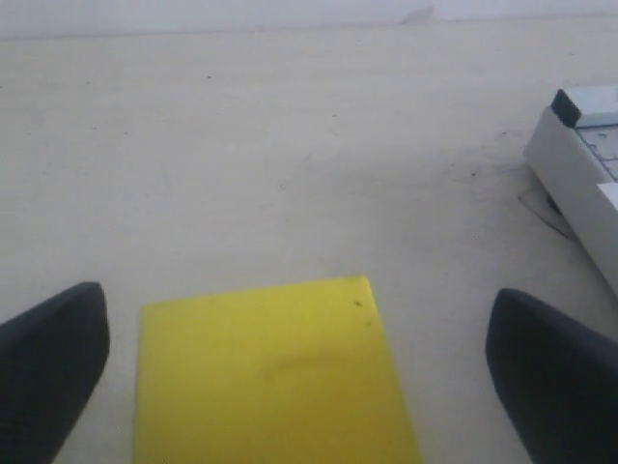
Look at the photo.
**Question:** Give me the depth of the yellow cube at <274, 378>.
**Answer:** I'd estimate 11.5 centimetres.

**Question:** How far off is the point at <207, 274> from the point at <437, 132>?
**Answer:** Looks like 15.0 centimetres.

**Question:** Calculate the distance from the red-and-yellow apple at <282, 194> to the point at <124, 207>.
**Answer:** No red-and-yellow apple in view, so I can't say.

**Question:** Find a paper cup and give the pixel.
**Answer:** I can't tell, because I don't see any paper cup.

